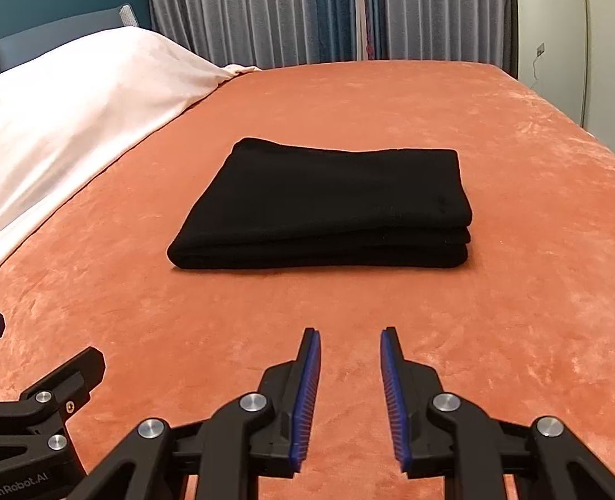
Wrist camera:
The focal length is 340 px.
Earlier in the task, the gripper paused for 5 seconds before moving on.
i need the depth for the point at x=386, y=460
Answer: 17.1cm
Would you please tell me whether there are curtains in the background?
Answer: Yes, there are curtains.
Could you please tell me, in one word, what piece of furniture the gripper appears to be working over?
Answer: Bed
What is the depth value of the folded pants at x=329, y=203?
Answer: 33.8cm
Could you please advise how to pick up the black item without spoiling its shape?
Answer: Grip all the folded layers together at one edge and lift slowly so that it doesn't unfold.
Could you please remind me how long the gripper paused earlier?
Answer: It paused for 5 seconds.
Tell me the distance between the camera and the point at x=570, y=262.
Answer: 26.7cm
